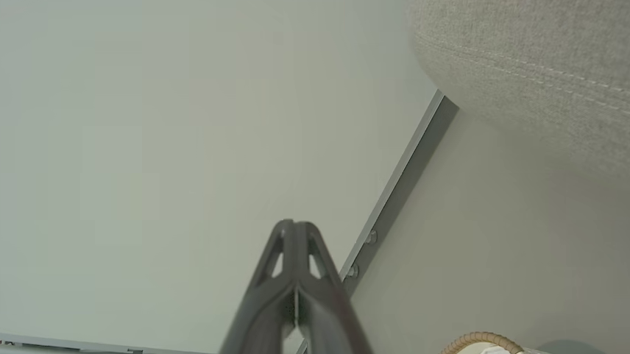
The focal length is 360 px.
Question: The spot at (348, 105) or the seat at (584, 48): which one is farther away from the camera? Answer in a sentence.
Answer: Between the spot at (348, 105) and the seat at (584, 48), the greater distance from the camera belongs to the spot at (348, 105).

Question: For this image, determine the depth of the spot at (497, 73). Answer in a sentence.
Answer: Seen from the camera, the spot at (497, 73) lies at a depth of 9.7 in.

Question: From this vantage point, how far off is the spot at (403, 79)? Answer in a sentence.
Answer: The spot at (403, 79) lies at roughly 26.1 in from the camera.

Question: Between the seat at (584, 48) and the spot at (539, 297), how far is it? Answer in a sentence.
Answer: Taking depth into account, the spot at (539, 297) and the seat at (584, 48) are 16.8 in apart.

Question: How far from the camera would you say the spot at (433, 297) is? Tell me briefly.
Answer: The depth of the spot at (433, 297) is 26.2 in.

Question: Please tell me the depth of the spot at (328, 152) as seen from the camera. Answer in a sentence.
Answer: From the lens, the spot at (328, 152) is about 27.3 in away.

